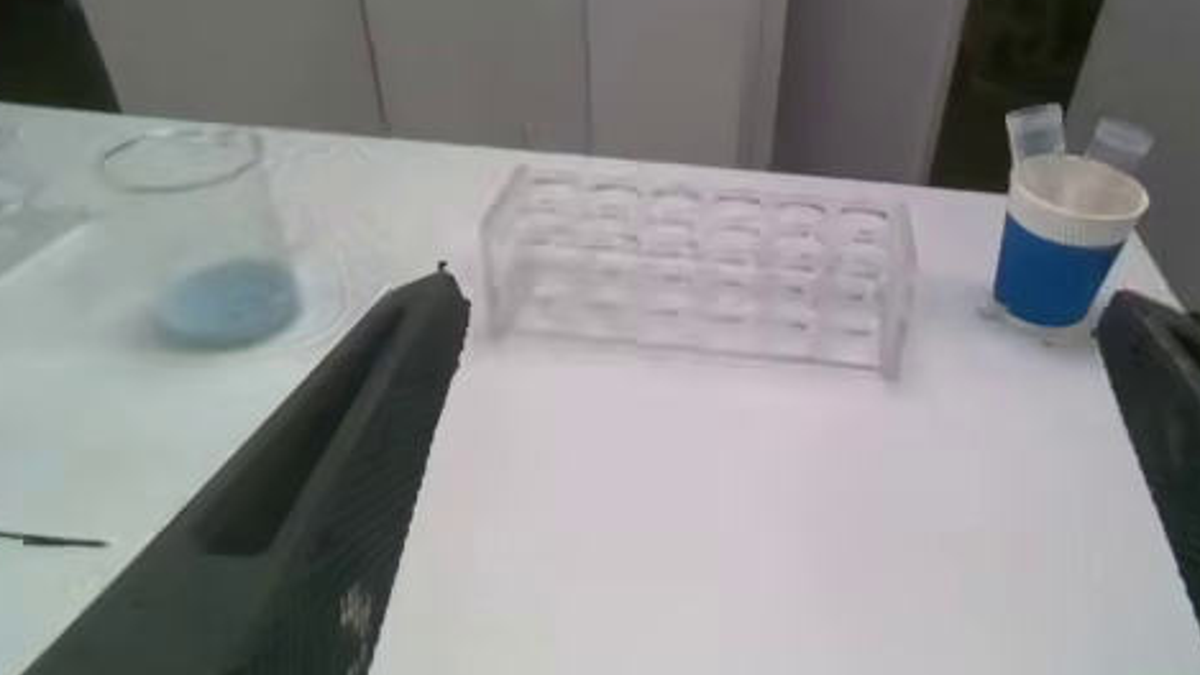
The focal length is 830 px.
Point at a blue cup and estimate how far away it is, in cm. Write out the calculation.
Pixel: (1081, 200)
Opposite edges: (1015, 318), (1092, 163)
Apparent size = √((1092 - 1015)² + (318 - 163)²) = 173 px
Actual size ≈ 10.3 cm
Depth = focal length × actual size / apparent size = 830 × 10.3 / 173 = 49.4 cm
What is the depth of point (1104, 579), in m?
0.374
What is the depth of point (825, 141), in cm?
137.2
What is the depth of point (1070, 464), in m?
0.429
